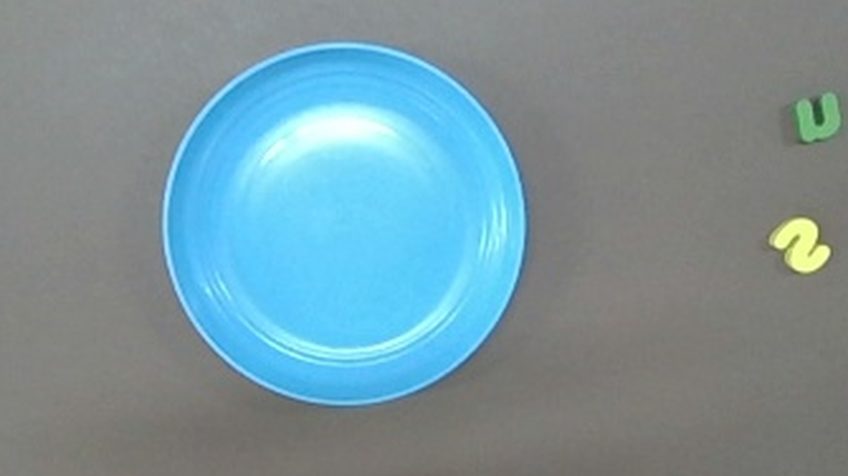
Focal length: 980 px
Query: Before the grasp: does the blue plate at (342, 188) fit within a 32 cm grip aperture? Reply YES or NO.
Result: YES
